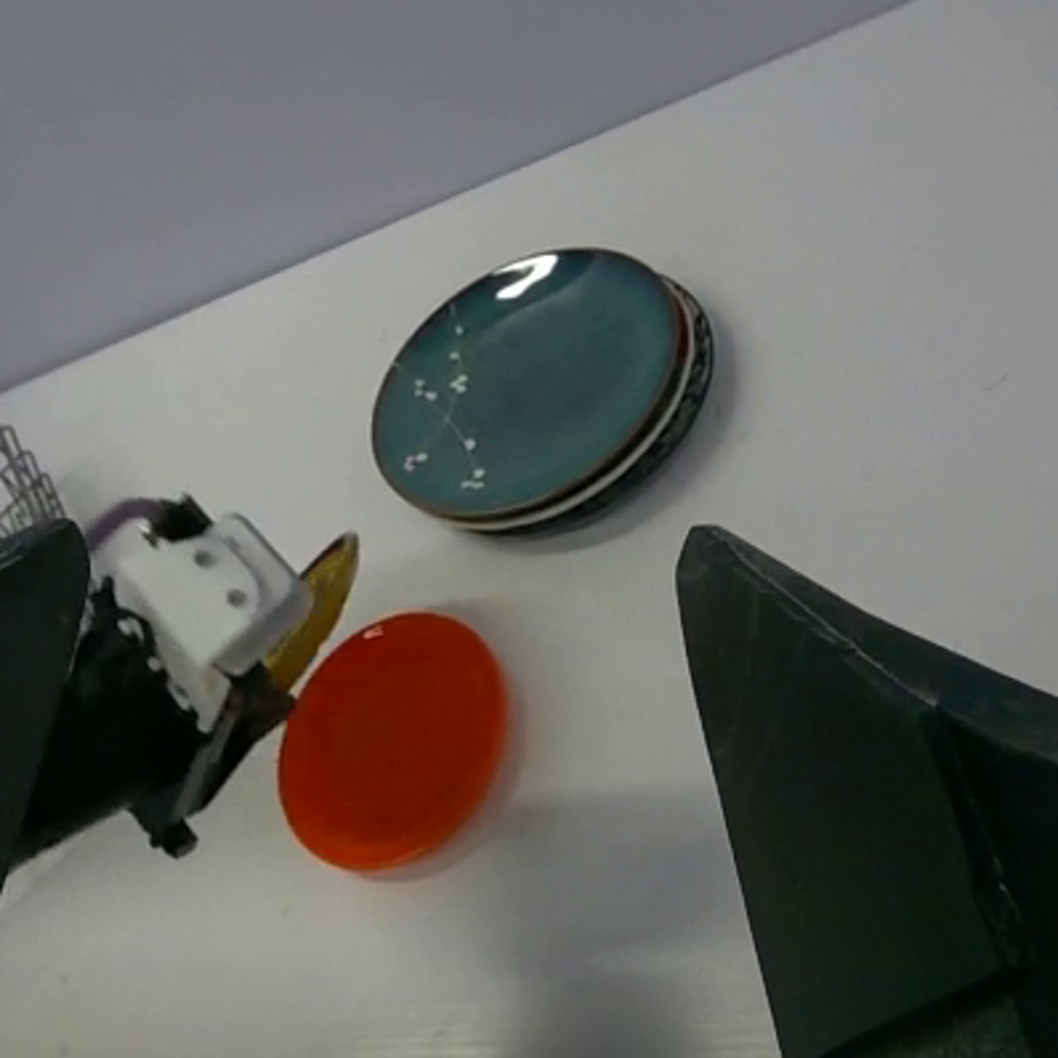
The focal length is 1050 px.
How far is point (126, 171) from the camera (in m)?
0.94
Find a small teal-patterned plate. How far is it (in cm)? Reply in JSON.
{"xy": [514, 397], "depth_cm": 68.6}
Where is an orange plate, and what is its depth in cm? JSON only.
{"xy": [397, 729], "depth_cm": 59.5}
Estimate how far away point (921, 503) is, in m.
0.52
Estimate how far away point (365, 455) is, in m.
0.77
